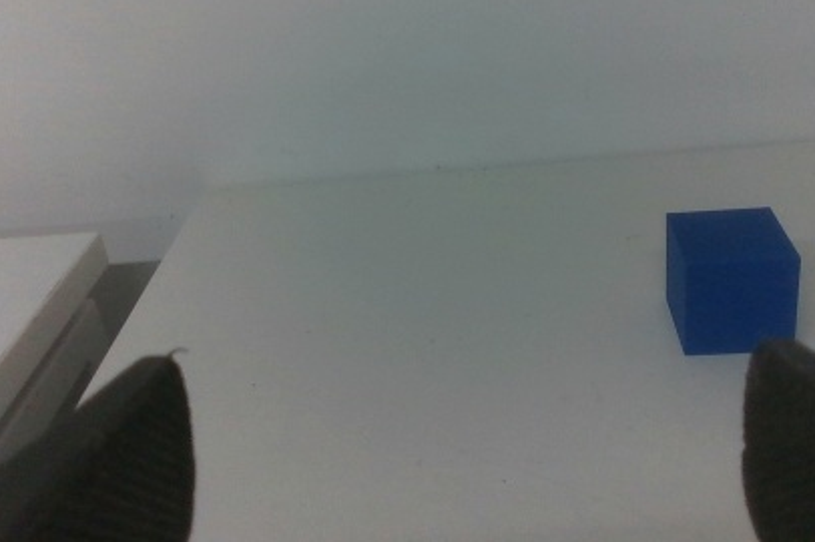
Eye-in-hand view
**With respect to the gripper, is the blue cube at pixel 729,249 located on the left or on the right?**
That's right.

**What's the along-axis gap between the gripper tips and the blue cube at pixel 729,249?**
Estimated 10.5 in.

